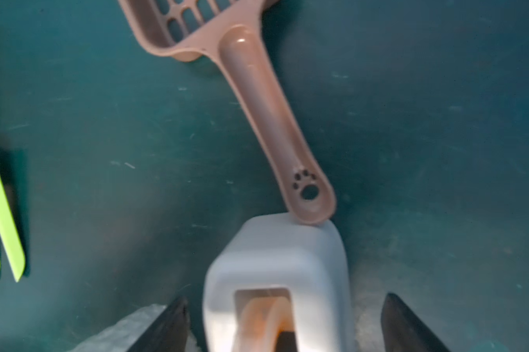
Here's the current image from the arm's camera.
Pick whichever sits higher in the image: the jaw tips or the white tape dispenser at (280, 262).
the white tape dispenser at (280, 262)
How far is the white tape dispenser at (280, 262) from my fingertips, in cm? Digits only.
2.0
